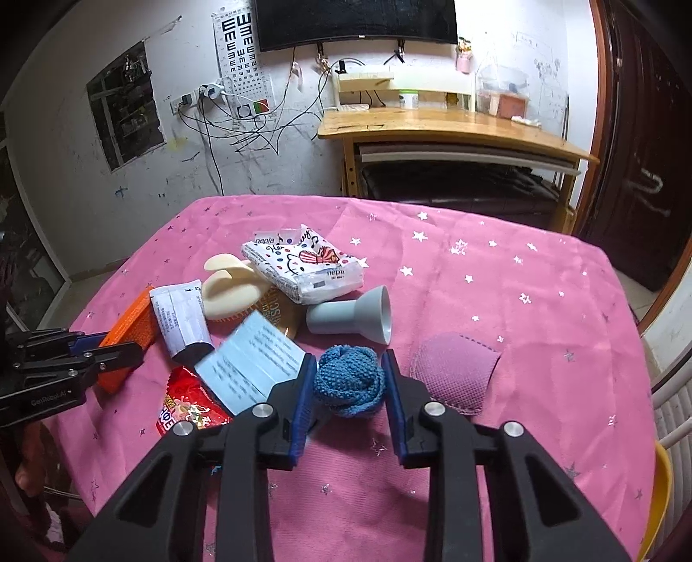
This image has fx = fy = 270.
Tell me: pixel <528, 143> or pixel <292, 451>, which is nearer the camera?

Pixel <292, 451>.

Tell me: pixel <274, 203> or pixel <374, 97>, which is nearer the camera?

Pixel <274, 203>.

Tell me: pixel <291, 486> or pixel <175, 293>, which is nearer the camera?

Pixel <291, 486>.

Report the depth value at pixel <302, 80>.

98.7 cm.

